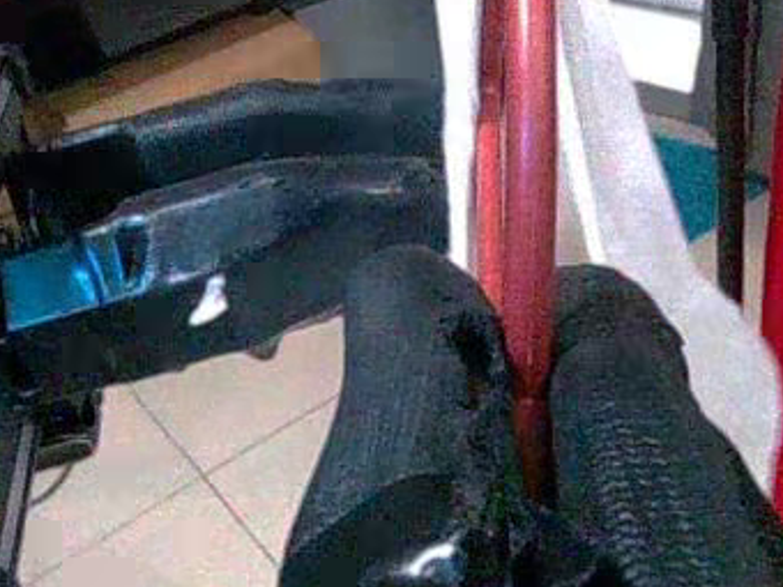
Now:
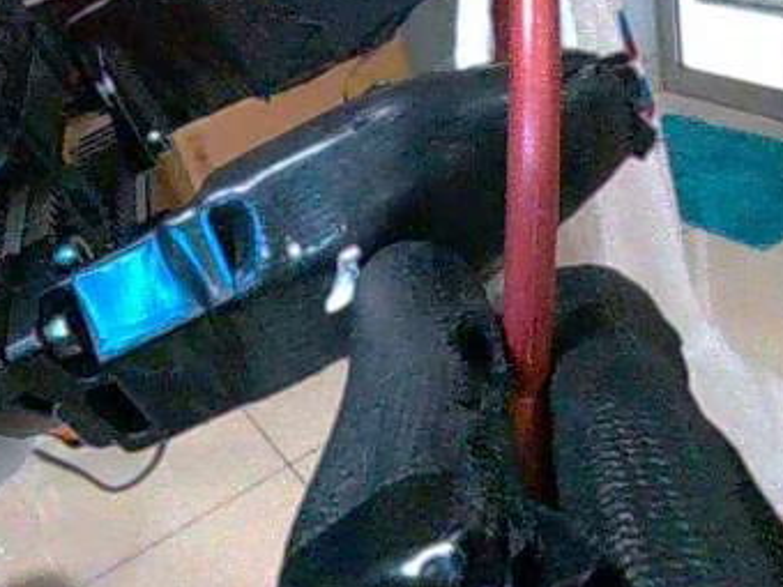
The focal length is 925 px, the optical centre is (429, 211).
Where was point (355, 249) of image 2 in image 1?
moved
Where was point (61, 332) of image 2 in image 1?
moved
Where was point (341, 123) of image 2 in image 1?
moved
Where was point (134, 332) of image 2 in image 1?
moved
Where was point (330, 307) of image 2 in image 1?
moved
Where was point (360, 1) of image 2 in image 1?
moved
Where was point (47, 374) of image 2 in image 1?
moved
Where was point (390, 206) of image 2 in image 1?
moved
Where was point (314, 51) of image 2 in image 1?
moved
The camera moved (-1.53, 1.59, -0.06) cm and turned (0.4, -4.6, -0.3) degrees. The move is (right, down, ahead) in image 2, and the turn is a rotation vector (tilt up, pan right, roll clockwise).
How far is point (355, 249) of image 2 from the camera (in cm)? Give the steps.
Match in image 1: it moved, so can't triangulate
Depth by eye ≈ 9.7 cm
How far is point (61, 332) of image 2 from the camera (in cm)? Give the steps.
Match in image 1: it moved, so can't triangulate
Depth by eye ≈ 10.9 cm
